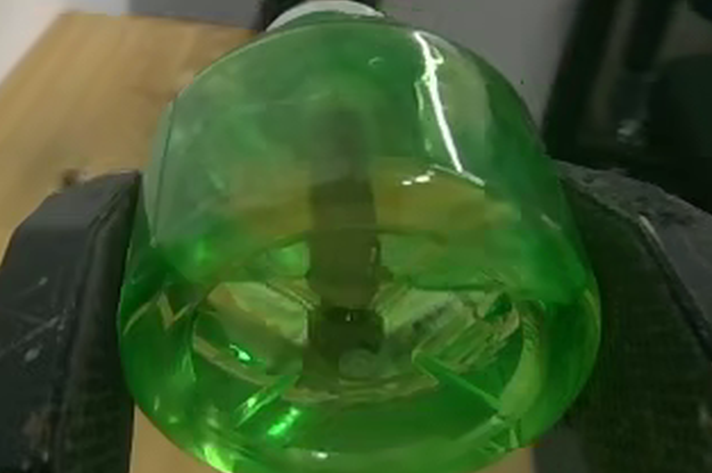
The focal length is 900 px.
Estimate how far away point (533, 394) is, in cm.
8.0
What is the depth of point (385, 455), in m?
0.084
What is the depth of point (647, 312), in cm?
7.1
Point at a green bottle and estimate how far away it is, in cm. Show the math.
Position in the image: (360, 308)
Endpoints: (139, 210), (597, 302)
Apparent size = sqrt((597 - 139)^2 + (302 - 210)^2) = 467 px
Actual size: about 4.1 cm
Distance from the camera = focal length * actual size / apparent size = 900 * 4.1 / 467 = 7.9 cm
